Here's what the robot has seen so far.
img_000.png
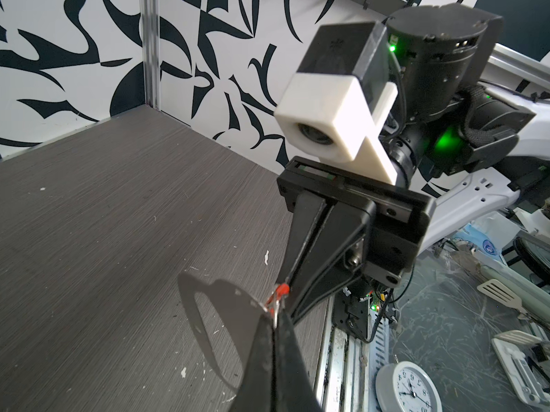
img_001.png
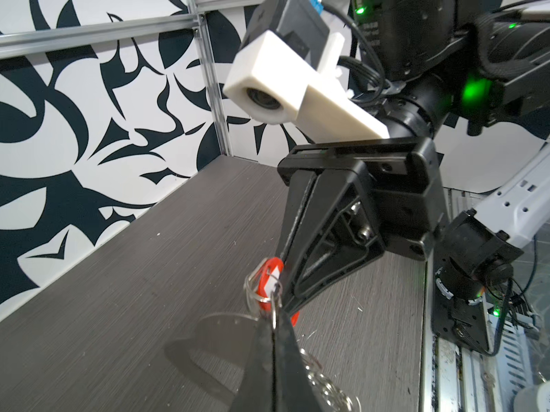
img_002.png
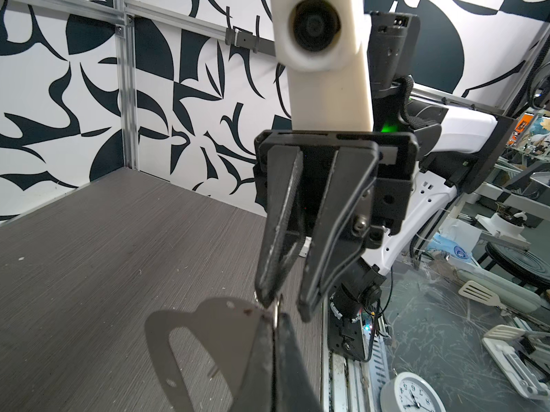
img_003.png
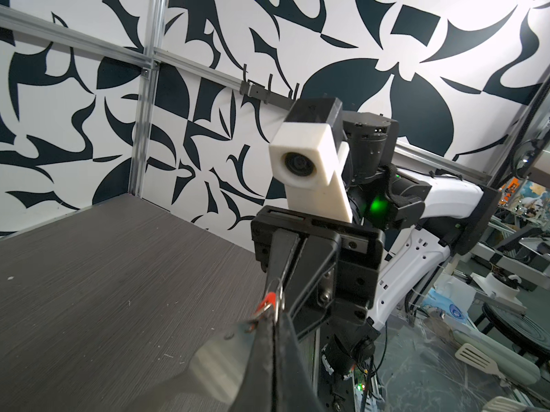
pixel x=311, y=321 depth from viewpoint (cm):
16
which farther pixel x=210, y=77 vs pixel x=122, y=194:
pixel x=122, y=194
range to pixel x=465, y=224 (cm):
36
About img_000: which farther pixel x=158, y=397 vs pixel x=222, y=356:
pixel x=222, y=356
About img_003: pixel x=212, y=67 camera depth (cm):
68
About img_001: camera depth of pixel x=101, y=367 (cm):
38
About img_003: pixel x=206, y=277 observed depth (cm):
60
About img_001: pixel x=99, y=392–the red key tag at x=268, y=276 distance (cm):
42
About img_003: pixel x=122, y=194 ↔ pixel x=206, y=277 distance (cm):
46
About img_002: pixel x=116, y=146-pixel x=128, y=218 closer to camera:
pixel x=128, y=218
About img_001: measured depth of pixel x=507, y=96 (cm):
15
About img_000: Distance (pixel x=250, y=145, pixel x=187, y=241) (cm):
41
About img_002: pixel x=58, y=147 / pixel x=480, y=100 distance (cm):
107
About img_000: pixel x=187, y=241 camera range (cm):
47
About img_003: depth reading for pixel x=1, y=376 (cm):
32
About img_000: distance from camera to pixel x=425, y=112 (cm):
16
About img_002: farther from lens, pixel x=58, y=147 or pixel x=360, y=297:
pixel x=58, y=147
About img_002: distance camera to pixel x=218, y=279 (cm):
52
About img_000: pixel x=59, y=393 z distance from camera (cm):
28
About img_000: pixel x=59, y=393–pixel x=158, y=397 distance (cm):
11
